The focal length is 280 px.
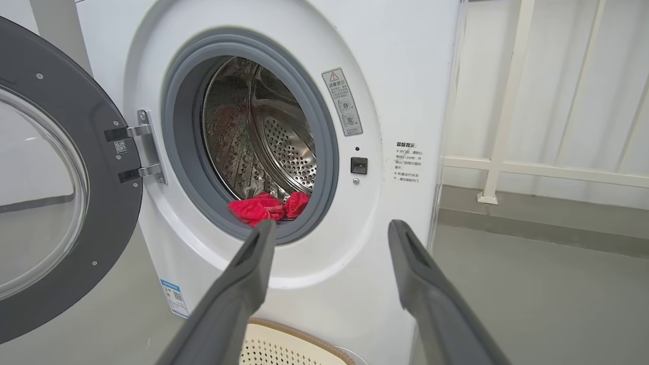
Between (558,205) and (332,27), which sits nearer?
(332,27)

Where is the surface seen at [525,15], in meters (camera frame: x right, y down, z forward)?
(0.596, -0.493, 0.814)

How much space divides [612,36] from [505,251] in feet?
2.465

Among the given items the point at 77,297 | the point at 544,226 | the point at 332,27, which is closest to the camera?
the point at 332,27

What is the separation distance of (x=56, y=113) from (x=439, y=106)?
1.641 feet

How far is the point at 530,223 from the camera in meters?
0.966

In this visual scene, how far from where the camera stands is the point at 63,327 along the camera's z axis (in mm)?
694

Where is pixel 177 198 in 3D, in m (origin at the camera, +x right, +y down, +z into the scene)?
(-0.284, 0.031, 0.544)

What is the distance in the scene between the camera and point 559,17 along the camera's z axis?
87.2 cm

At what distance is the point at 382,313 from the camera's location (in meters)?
0.417

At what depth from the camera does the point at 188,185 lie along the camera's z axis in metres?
0.517

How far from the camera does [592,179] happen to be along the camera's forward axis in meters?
0.946

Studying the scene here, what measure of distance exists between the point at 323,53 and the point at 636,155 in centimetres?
120.7

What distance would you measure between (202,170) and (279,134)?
278mm

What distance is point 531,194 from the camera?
1.124 meters

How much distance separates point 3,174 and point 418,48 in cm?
53.1

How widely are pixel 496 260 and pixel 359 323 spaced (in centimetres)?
63.7

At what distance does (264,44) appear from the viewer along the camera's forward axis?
35.6 centimetres

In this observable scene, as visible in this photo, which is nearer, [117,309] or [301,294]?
[301,294]

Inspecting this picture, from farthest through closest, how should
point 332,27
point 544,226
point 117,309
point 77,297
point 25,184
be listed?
point 544,226
point 117,309
point 77,297
point 25,184
point 332,27

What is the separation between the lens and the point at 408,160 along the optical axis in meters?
0.319

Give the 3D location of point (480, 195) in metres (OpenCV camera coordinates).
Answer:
(0.602, 0.051, 1.090)

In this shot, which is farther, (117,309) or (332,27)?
(117,309)
